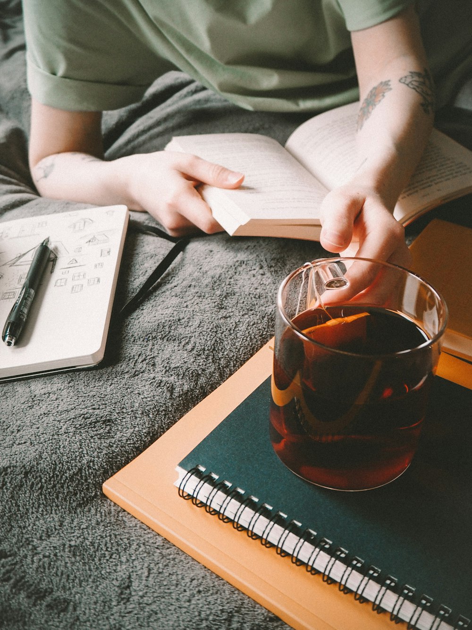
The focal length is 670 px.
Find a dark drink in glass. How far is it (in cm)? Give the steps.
Pixel: (350, 390)
Opposite edges: (328, 486), (379, 263)
Size in pixels = sqrt((379 - 328)**2 + (486 - 263)**2) = 229 px
Physical size ~ 11.3 cm
Depth = focal length * physical size / size in pixels = 670 * 11.3 / 229 = 33.1 cm
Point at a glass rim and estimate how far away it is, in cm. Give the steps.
Pixel: (369, 261)
Opposite edges: (277, 292), (447, 321)
Size in pixels = sqrt((447 - 277)**2 + (321 - 292)**2) = 172 px
Physical size ~ 8.5 cm
Depth = focal length * physical size / size in pixels = 670 * 8.5 / 172 = 33.1 cm
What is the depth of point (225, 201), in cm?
50.6
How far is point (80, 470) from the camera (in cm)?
37.6
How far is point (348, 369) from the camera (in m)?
0.316
